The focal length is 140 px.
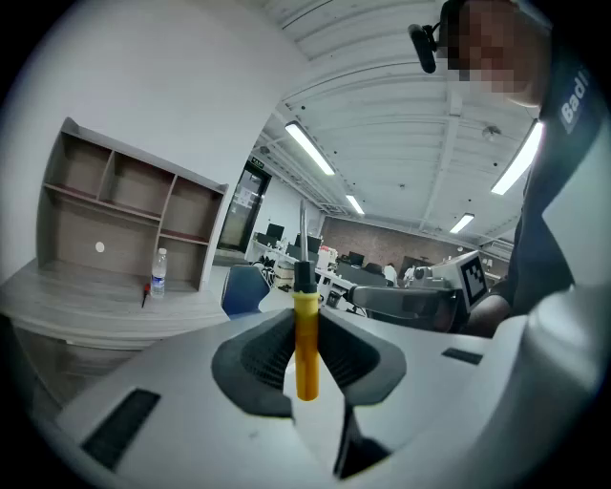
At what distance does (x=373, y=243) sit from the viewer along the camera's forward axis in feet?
15.062

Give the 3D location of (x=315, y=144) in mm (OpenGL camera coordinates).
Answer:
(139, 1349, -1748)

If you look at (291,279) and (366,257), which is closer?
(291,279)

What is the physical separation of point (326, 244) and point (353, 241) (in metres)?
0.968

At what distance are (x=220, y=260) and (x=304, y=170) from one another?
2.893 m

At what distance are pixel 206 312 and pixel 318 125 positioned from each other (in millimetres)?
2520

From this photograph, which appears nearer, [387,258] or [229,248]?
[229,248]

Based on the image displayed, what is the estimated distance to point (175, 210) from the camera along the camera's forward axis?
575mm

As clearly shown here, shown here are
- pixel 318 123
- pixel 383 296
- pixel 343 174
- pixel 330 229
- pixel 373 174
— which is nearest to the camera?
pixel 383 296

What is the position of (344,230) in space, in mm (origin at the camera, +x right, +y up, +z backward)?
(1402, 447, -5091)

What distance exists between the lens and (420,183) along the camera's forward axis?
2.142 metres

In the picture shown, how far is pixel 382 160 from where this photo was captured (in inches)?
81.52

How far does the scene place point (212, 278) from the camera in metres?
2.411

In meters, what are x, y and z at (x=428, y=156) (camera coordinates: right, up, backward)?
(1.732, 1.228, -1.479)

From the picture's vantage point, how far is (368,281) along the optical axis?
2022 mm

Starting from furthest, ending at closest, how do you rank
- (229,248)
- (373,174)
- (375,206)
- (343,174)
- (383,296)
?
1. (375,206)
2. (229,248)
3. (343,174)
4. (373,174)
5. (383,296)

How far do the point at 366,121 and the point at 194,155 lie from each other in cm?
195.1

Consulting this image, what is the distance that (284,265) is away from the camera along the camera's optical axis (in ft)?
10.523

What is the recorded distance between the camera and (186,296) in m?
0.567

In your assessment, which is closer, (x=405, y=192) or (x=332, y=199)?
(x=405, y=192)

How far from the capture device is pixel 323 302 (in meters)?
2.954

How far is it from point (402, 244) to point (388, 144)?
3.457 metres

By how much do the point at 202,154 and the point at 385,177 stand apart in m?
2.952
